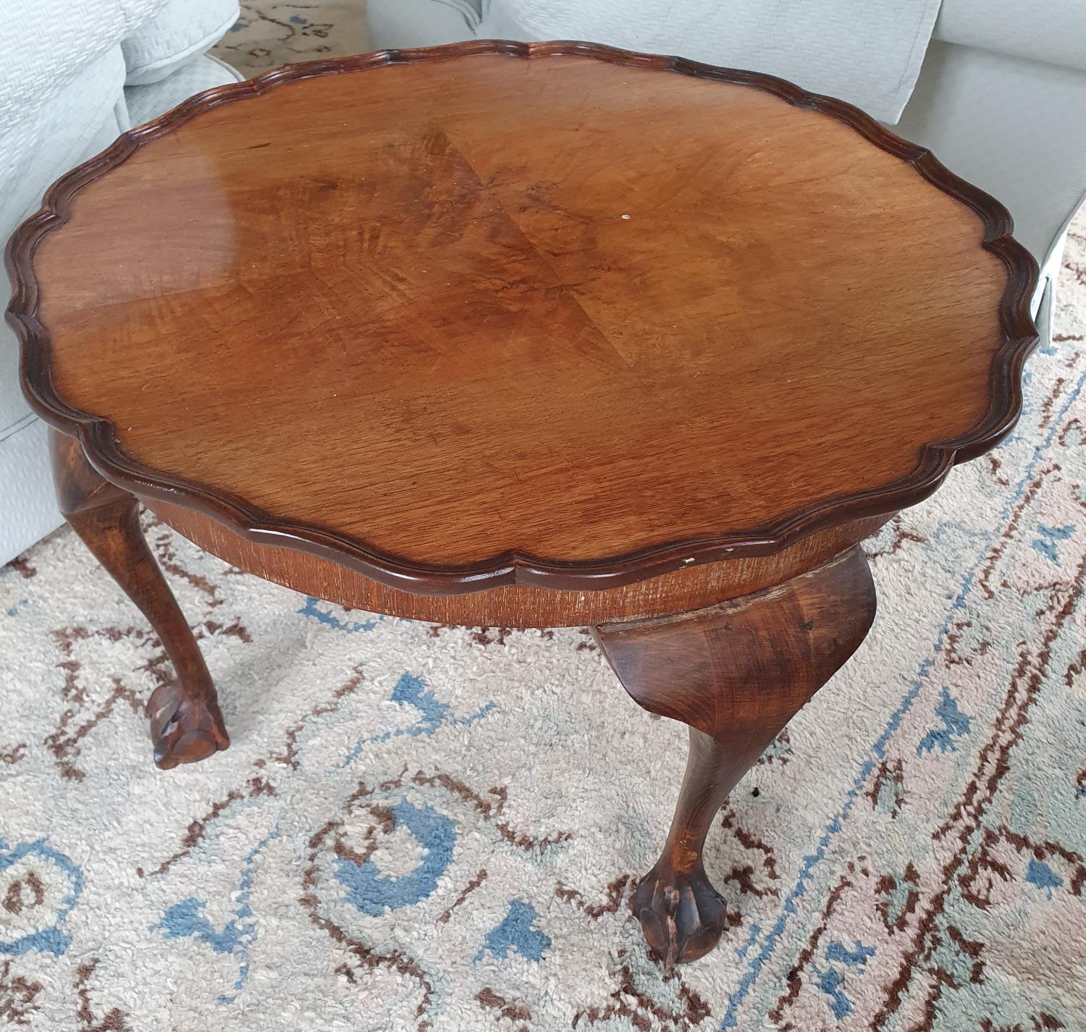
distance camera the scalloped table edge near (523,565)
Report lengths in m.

Looks like 1.002 m.

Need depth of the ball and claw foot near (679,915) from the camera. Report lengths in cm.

About 129.3 cm.

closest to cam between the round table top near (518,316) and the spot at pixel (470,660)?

The round table top near (518,316) sits closer.

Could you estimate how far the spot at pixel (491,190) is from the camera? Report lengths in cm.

I'd say 131.1 cm.

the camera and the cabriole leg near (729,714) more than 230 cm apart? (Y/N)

N

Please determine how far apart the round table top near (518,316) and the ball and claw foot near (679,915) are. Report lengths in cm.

approx 50.7 cm

